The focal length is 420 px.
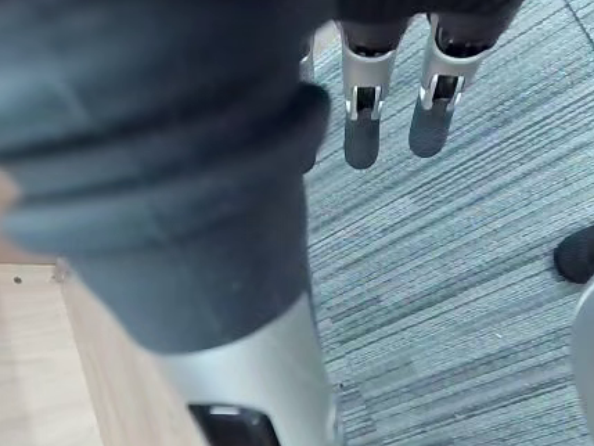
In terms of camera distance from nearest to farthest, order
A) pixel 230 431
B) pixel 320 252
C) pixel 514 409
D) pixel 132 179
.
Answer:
pixel 132 179 → pixel 230 431 → pixel 514 409 → pixel 320 252

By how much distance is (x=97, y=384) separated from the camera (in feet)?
2.463

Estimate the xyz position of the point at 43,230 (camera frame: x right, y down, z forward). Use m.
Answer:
(-0.028, 0.001, 0.047)

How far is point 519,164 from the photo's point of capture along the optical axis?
547mm

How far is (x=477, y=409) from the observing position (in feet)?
1.766

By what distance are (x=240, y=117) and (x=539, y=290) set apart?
57.8 cm

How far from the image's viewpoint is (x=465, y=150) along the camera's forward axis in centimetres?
58.0

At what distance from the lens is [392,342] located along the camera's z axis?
600mm

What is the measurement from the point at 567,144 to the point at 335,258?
0.342m

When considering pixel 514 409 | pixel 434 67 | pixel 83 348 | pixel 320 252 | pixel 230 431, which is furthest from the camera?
pixel 83 348

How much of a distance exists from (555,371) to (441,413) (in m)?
0.157

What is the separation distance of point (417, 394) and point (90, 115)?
2.041 ft

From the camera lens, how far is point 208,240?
4.7cm

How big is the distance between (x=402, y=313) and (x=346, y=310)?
8.6 centimetres

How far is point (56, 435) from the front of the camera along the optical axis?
0.668 m

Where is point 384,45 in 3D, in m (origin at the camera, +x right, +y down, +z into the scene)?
(0.025, -0.051, 0.124)

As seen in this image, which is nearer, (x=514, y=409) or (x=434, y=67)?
(x=434, y=67)

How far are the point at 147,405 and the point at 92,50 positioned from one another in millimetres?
771

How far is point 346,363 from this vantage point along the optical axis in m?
0.629

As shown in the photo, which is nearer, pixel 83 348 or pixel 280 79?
pixel 280 79

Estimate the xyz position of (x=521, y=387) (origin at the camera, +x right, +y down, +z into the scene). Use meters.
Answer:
(0.288, 0.211, 0.517)

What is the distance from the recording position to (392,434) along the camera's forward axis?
586 millimetres

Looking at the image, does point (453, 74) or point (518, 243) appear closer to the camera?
point (453, 74)
